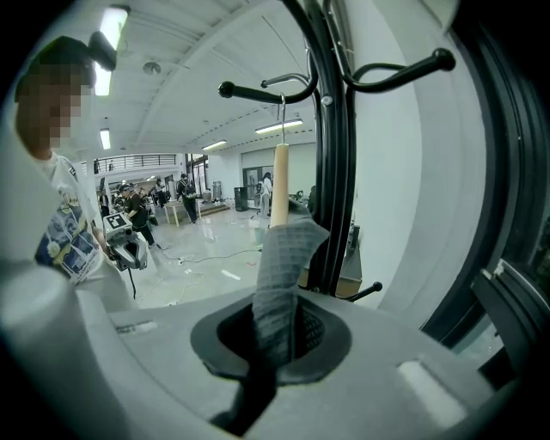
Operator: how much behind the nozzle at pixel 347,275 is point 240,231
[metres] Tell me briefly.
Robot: I can't spot any nozzle.
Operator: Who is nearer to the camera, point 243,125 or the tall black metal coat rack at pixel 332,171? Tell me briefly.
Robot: It looks like the tall black metal coat rack at pixel 332,171 is nearer.
